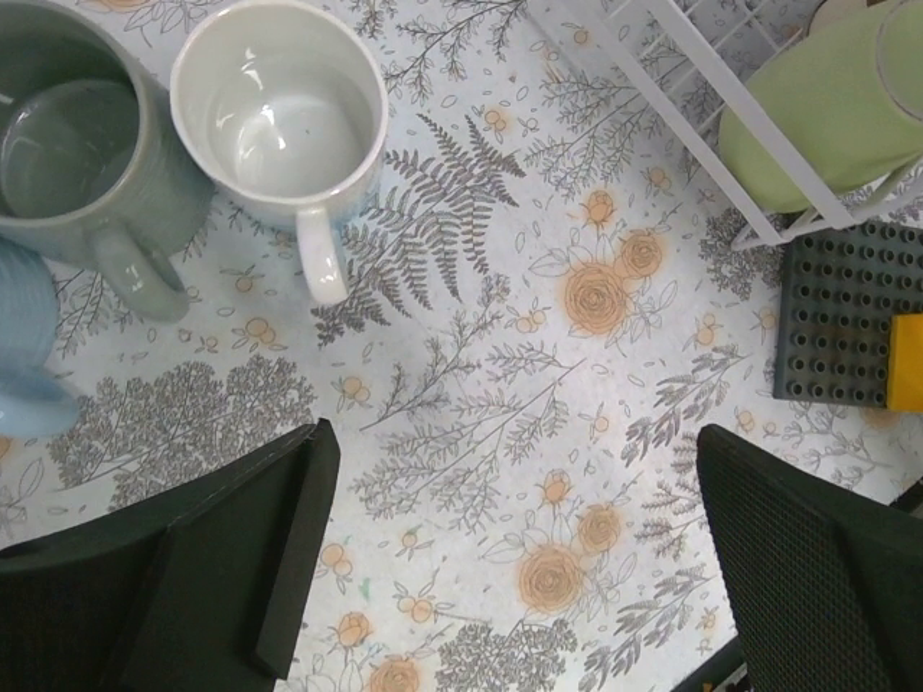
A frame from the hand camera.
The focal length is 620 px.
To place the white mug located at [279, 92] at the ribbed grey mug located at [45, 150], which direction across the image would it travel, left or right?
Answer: left
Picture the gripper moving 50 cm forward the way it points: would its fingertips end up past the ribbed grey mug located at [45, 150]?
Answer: yes
